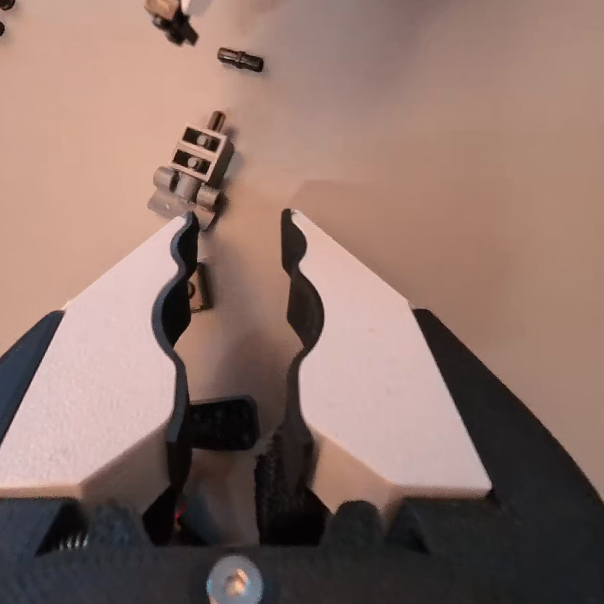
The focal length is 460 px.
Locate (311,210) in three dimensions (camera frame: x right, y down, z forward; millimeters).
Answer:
(2, -31, 153)

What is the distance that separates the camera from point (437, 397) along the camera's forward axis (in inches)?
3.17

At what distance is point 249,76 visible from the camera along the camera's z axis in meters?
0.156

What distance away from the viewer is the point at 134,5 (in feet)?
0.524

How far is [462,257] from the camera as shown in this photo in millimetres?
149

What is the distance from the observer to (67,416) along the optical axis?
0.226ft

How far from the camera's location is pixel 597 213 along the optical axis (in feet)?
0.482

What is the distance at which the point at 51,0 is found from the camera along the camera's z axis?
0.162 metres

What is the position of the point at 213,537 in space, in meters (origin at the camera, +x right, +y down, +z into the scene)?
(-0.030, 0.074, 0.153)

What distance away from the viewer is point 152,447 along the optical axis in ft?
0.222

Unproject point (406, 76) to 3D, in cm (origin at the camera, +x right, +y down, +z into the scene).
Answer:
(3.3, -7.5, 15.2)

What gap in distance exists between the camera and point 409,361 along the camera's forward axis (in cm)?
8.6
